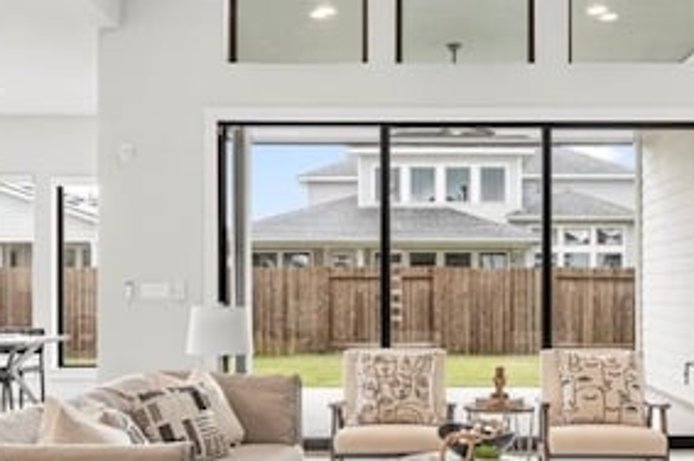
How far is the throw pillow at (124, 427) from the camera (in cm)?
315.3
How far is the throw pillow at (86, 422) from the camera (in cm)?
275.4
